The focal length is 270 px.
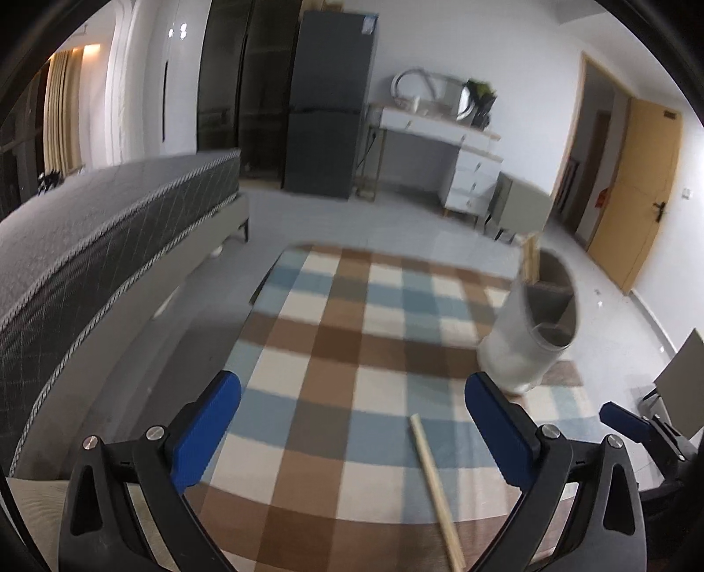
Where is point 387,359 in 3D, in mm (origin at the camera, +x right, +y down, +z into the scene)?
(48, 78, 353)

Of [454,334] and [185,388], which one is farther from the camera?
[185,388]

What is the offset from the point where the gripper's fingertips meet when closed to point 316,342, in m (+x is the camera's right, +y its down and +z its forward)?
(-0.046, 0.022, 0.229)

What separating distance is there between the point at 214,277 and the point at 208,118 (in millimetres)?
1534

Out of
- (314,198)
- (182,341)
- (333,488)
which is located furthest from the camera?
(314,198)

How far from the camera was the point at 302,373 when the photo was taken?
31.7cm

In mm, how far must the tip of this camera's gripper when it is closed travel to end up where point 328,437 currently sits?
169

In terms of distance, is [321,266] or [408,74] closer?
[321,266]

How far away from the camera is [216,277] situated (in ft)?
3.238

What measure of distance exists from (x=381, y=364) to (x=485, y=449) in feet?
0.569

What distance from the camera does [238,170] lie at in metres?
0.988

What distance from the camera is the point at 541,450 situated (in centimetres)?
5.7

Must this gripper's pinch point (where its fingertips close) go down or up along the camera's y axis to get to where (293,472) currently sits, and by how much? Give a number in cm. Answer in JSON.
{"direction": "down", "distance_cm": 13.2}

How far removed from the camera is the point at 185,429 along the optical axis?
65mm

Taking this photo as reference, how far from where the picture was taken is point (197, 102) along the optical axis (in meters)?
1.441

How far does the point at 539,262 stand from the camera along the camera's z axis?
29.9cm

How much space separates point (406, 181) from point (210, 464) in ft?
7.880

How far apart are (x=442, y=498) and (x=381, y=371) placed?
6.97 inches

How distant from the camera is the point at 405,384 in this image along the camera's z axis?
32.3 cm

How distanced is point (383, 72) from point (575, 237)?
2.993 m

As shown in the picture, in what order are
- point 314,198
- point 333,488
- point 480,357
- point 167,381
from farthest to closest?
point 314,198 → point 167,381 → point 480,357 → point 333,488

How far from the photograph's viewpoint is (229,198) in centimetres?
99.0

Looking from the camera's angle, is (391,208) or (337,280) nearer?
(337,280)

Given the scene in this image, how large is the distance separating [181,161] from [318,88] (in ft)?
3.387

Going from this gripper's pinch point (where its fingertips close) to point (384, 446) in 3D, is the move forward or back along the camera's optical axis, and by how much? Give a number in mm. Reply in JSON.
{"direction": "forward", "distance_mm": 126}

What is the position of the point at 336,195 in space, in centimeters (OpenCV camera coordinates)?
(-10.1, -74.2, 182.3)

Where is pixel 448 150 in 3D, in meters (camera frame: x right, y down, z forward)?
(0.789, -1.218, 1.869)
